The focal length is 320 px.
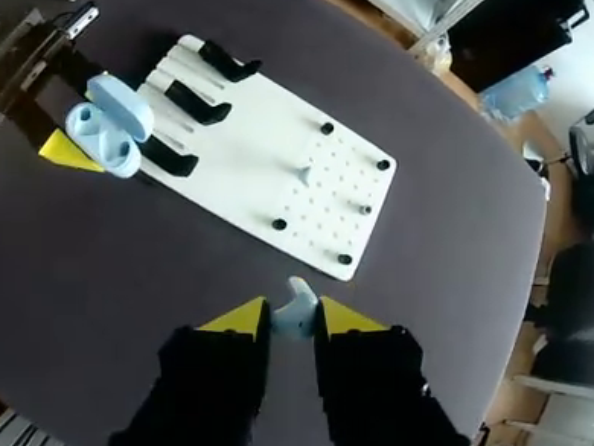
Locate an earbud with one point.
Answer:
(296, 296)

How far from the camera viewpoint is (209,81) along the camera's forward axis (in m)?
0.310

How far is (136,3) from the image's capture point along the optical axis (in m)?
0.293

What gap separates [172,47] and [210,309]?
281 millimetres

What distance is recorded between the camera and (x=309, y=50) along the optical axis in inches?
14.22

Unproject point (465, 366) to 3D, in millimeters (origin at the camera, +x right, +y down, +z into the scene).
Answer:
(245, 220, 398)

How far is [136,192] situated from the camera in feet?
0.944

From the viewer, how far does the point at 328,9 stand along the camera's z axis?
1.244 ft

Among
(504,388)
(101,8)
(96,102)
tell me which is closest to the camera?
(96,102)

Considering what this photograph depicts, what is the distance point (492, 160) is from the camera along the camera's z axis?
0.451 meters

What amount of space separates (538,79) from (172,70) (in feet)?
5.583

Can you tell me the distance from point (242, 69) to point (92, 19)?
164mm

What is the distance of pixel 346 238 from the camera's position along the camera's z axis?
347mm

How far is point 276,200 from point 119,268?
17.3 cm

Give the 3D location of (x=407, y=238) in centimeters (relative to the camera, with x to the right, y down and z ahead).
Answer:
(13.4, 2.1, 37.9)

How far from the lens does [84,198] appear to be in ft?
0.885

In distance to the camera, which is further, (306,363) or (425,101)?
(425,101)
